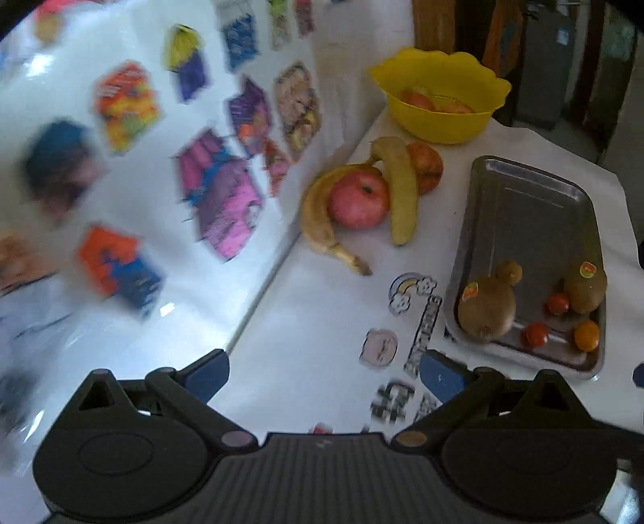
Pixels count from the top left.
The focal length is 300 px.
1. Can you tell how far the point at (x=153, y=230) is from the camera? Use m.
Around 0.174 m.
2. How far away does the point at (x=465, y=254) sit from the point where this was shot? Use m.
Around 0.299 m.
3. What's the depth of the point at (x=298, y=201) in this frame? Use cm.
Around 33.6 cm.
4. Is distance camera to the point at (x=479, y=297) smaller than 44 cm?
Yep.
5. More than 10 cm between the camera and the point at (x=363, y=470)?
Nope.
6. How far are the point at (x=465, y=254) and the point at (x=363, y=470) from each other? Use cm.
Around 29.8 cm.
